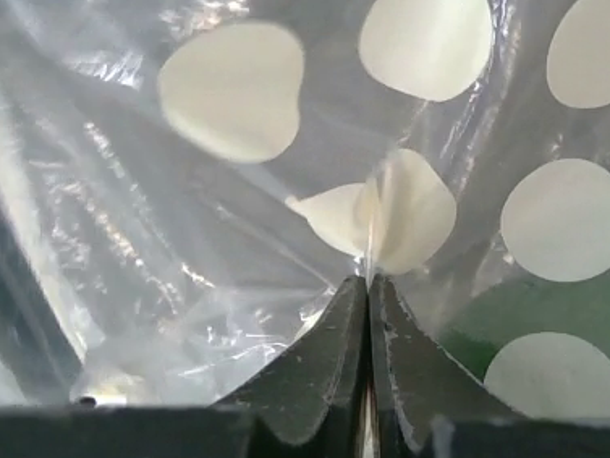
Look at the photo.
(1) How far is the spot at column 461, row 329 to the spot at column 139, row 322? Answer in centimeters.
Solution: Roughly 9.0 centimeters.
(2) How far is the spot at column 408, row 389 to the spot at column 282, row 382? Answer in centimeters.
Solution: Roughly 1.7 centimeters.
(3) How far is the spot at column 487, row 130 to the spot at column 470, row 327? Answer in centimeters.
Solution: Roughly 5.2 centimeters.
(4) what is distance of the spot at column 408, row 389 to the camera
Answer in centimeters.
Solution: It's about 8.3 centimeters away.
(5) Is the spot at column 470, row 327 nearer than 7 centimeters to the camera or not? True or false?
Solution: False.
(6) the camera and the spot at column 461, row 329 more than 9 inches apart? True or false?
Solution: False.
